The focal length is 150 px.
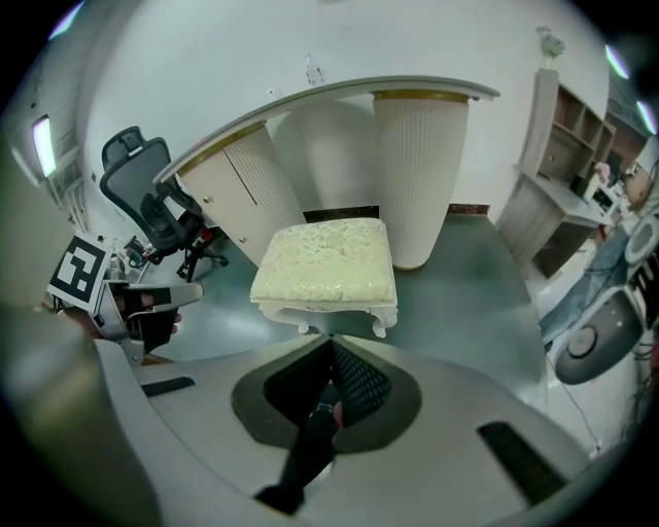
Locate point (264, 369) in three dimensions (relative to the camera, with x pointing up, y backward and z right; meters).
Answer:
(-0.052, -0.062, -0.032)

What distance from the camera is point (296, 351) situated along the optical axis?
83 mm

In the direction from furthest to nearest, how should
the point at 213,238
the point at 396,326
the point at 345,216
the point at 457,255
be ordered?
1. the point at 213,238
2. the point at 345,216
3. the point at 457,255
4. the point at 396,326

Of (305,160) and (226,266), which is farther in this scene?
(226,266)

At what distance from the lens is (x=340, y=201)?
953 millimetres

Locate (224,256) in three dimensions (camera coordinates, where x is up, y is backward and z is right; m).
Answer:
(0.030, -1.109, -0.849)

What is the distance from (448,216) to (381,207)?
63.3 cm

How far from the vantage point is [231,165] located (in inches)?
15.02

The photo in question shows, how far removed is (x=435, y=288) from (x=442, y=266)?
0.458 feet

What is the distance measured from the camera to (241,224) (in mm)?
532

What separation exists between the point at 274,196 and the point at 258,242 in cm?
20.1

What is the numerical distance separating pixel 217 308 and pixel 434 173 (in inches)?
49.37

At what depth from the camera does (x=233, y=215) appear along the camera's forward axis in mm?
495

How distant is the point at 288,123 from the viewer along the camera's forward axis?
2.002 feet

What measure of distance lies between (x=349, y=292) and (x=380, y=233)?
0.168 meters

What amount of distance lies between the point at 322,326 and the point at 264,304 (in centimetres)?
36.0

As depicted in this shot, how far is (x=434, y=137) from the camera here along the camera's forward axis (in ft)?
0.904

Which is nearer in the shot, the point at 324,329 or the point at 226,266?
the point at 324,329

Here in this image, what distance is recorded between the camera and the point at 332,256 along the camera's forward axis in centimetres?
34.7

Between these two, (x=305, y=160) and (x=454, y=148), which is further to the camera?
(x=305, y=160)

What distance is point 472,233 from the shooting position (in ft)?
2.448

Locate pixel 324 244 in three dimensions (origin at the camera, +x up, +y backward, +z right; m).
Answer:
(0.039, -0.374, -0.014)

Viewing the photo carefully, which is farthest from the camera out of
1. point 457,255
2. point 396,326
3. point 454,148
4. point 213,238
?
point 213,238
